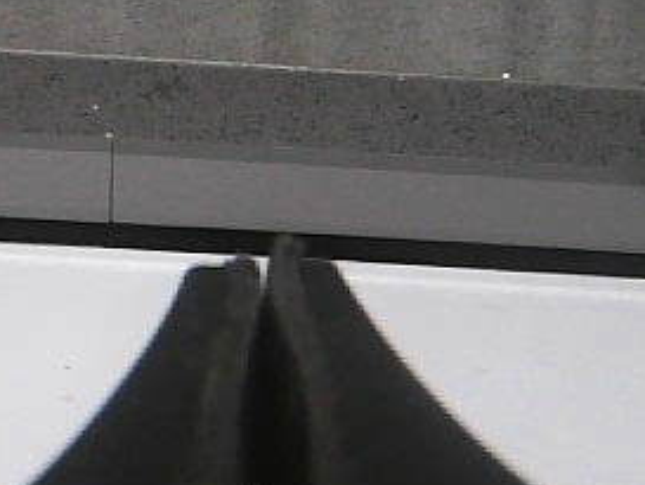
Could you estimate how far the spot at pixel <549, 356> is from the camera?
19.8 inches or so.
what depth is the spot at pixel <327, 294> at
4.4 inches, roughly.
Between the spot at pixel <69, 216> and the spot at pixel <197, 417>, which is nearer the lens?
The spot at pixel <197, 417> is nearer.
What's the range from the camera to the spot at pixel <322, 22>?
22.4 inches, roughly.
